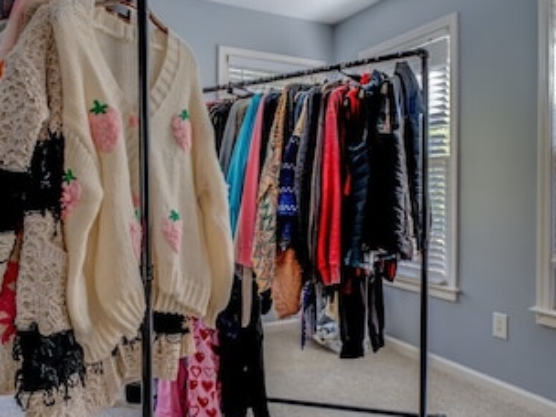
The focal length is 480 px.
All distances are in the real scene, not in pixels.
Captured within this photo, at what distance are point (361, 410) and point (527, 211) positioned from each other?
133 cm

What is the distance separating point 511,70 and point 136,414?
8.62 ft

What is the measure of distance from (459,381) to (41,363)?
99.5 inches

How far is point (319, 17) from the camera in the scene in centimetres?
389

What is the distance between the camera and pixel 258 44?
12.3 feet

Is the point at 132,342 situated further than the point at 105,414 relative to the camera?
No

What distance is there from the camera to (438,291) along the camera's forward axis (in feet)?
9.91

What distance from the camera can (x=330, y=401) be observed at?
102 inches

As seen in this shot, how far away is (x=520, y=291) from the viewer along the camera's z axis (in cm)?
255

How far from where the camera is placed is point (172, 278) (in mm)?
1177

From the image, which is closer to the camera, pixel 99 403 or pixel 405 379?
pixel 99 403

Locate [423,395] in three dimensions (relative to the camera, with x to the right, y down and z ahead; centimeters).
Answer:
(58, 75, 193)

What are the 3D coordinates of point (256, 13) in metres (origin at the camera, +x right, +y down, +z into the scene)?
(-0.17, -1.50, 3.73)

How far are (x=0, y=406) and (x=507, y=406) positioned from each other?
263cm

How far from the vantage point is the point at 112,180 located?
1035mm

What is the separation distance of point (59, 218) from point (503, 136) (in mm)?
2376

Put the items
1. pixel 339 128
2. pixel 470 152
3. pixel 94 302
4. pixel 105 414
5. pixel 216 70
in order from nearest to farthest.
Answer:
pixel 94 302 → pixel 339 128 → pixel 105 414 → pixel 470 152 → pixel 216 70

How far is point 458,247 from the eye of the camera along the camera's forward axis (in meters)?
2.90

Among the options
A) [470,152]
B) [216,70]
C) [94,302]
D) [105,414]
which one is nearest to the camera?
[94,302]

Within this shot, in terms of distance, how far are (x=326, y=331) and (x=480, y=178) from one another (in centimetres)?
139

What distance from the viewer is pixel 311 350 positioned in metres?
3.36

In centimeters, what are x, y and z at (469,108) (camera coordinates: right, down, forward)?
(111, -58, 282)

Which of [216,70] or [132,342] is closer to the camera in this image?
[132,342]
